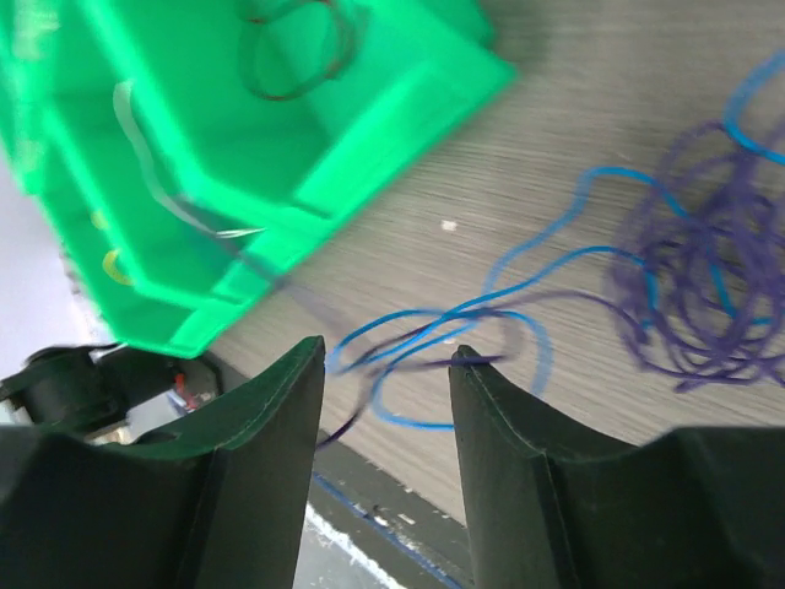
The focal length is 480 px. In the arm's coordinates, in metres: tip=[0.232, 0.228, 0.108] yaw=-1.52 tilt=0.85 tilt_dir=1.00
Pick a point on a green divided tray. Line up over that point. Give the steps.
Green divided tray: pixel (285, 168)
Going straight down, the gripper lands at: (521, 277)
Offset right in the picture: about -0.101 m
Offset up in the picture: about 0.039 m
Picture right, in the arm's axes = (cos(yaw), sin(yaw)) = (cos(-1.52), sin(-1.52)) = (0.051, -0.999)
Picture up, in the arm's axes = (-sin(yaw), cos(yaw)) = (0.999, 0.051)
Move = offset right * picture right + offset up * picture up = -0.101 * (0.051, -0.999) + 0.039 * (0.999, 0.051) = (0.034, 0.103) m
Target = tip + move = (0.232, 0.228) + (0.034, 0.103) = (0.266, 0.331) m
Distance to move = sqrt(0.034^2 + 0.103^2) = 0.108 m
Lined up before the move (within 0.02 m)? 0.108 >= 0.02, so no
